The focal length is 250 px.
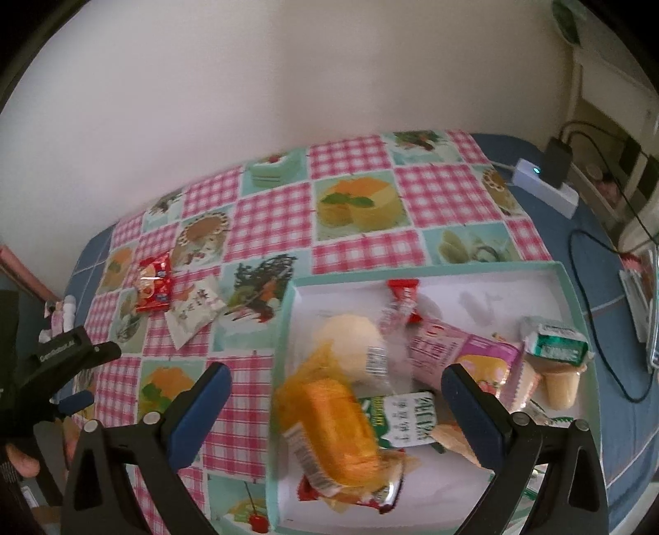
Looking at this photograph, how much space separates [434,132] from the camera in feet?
1.18

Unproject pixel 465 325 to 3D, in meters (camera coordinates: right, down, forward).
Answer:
(0.122, 0.033, 0.212)

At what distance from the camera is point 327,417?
0.455 ft

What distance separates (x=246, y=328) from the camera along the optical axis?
25.8 centimetres

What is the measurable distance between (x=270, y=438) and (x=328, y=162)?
1.222ft

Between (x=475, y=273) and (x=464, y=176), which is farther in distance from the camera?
(x=464, y=176)

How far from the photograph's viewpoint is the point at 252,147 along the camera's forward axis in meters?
0.41

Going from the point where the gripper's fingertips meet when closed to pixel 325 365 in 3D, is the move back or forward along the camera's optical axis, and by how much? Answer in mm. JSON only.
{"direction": "forward", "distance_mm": 35}

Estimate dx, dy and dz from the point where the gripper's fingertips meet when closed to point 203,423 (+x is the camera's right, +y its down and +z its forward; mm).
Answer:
(-49, 13, -54)

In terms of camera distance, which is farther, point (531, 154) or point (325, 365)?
point (531, 154)

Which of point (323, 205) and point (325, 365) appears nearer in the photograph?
point (325, 365)

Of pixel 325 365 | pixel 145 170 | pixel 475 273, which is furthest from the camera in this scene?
pixel 145 170

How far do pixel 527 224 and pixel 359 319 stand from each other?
0.27m

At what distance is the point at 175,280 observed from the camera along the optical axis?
0.32 m

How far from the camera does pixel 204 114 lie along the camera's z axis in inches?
13.24

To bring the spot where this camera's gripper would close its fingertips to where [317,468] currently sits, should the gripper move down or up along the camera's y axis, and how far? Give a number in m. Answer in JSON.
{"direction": "down", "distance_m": 0.067}

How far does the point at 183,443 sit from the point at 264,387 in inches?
6.62

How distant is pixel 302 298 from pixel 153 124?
0.47 meters

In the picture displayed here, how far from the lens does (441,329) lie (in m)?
0.18

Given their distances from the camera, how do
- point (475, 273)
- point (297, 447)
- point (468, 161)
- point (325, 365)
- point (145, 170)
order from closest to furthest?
1. point (297, 447)
2. point (325, 365)
3. point (475, 273)
4. point (468, 161)
5. point (145, 170)

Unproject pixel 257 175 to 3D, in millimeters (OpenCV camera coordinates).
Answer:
(-128, -190, 379)

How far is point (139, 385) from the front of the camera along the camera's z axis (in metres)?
0.24

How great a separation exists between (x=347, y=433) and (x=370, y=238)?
0.21 metres

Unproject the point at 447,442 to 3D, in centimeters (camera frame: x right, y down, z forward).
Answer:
(8.0, 10.7, 14.2)

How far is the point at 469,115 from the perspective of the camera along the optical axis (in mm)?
347

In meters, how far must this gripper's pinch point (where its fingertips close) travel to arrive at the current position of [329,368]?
0.04

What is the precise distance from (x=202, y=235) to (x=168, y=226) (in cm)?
11.2
